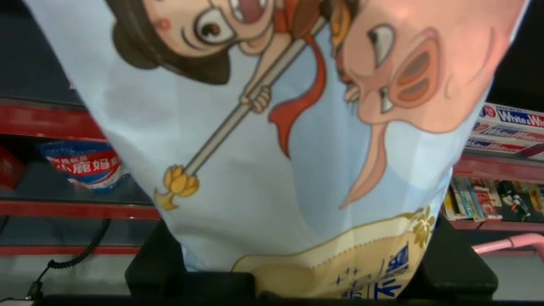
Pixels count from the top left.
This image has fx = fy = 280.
What depth would a depth sensor at the camera report for the shelf at pixel <42, 119>? 342 mm
the spot at pixel <99, 286> vs the spot at pixel <505, 271>, which is further away the spot at pixel <505, 271>
closer one? the spot at pixel <497, 195> / the spot at pixel <22, 176> the spot at pixel <22, 176>
